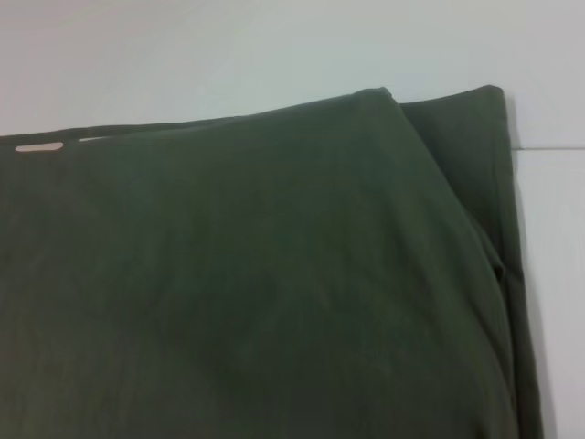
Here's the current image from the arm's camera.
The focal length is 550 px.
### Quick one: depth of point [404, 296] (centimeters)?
25.1

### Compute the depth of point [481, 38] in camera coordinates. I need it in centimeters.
36.6

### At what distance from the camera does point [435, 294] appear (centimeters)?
24.6

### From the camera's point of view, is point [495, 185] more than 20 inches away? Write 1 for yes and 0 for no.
0

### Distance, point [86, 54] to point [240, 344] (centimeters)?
33.6

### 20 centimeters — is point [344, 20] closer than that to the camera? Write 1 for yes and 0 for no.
0

